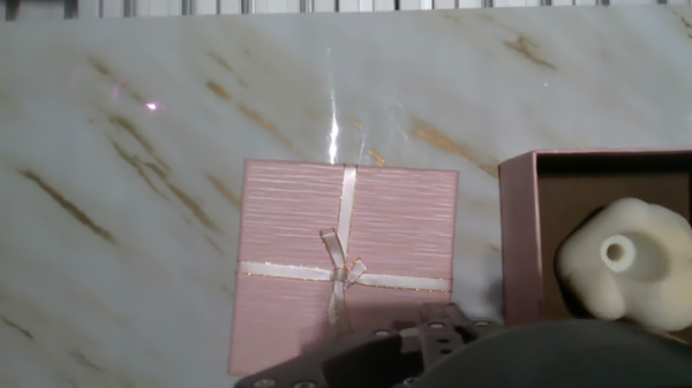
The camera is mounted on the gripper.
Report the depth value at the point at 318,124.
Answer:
The depth is 396 millimeters.
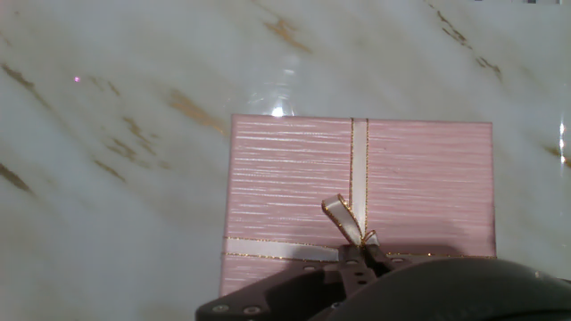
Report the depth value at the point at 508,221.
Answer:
The depth is 312 millimeters.
